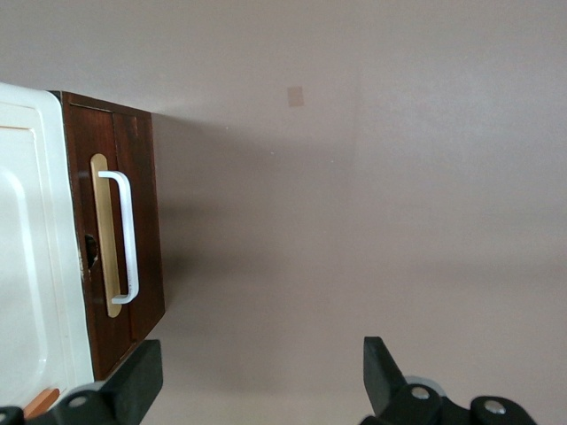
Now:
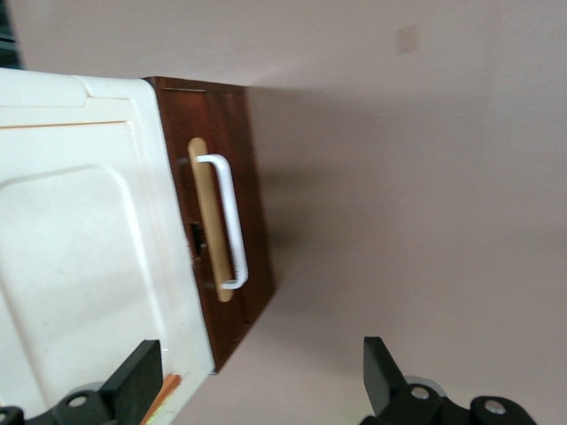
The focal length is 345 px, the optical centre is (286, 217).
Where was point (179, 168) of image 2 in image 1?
[79, 181]
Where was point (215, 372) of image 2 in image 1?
hidden
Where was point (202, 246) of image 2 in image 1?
[95, 259]
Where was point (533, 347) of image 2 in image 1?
hidden
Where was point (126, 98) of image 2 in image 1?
[31, 107]
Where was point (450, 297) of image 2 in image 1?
[323, 313]
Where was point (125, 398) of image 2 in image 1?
on the gripper
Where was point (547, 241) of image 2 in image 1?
[393, 265]
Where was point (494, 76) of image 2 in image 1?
[357, 135]
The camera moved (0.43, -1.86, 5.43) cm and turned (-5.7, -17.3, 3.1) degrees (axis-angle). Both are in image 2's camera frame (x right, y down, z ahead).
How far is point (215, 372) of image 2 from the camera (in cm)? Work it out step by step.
In image 1: hidden, so can't triangulate
Depth by eye ≈ 42.2 cm
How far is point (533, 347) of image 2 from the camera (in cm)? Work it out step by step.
In image 1: hidden, so can't triangulate
Depth by eye ≈ 49.3 cm
